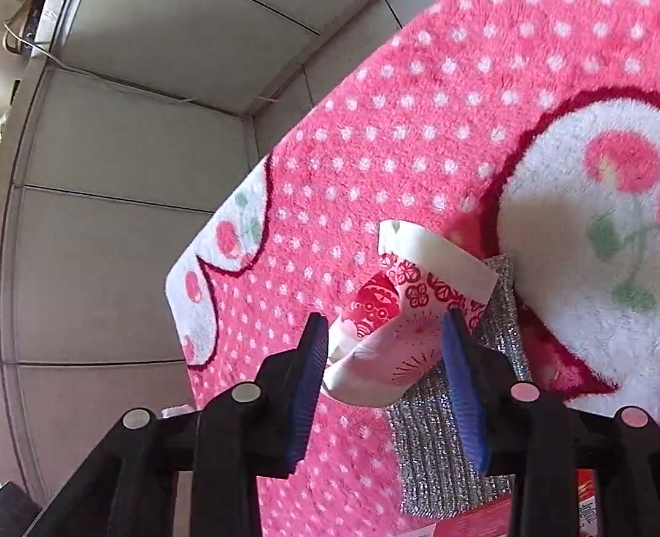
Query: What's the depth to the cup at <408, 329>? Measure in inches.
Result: The cup at <408, 329> sits about 5.3 inches away.
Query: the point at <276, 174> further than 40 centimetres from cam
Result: nope
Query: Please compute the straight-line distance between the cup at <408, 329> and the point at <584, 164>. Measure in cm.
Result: Roughly 9.7 centimetres.
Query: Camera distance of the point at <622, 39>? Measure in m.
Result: Somewhere near 0.099 metres.
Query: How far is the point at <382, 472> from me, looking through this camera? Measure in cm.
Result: Close to 19.7 centimetres.
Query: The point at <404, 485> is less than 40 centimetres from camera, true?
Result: yep
